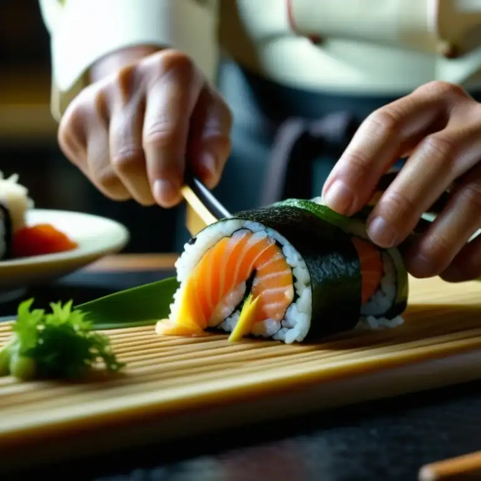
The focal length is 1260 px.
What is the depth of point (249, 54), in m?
0.992
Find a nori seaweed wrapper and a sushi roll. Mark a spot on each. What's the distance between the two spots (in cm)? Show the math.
Nori seaweed wrapper: at (320, 265), depth ≈ 60.0 cm
Sushi roll: at (283, 279), depth ≈ 60.4 cm
Offset across the image ≈ 1.9 cm
Depth offset = 60.4 - 60.0 = 0.4 cm
Distance = √(offset across the image² + depth offset²) = √(1.9² + 0.4²) = 1.9 cm
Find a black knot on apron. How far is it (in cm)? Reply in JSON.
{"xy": [303, 154], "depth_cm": 91.2}
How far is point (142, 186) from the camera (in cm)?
75.1
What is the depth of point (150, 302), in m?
0.648
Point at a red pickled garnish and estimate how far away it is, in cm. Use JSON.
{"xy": [40, 241], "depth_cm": 75.2}
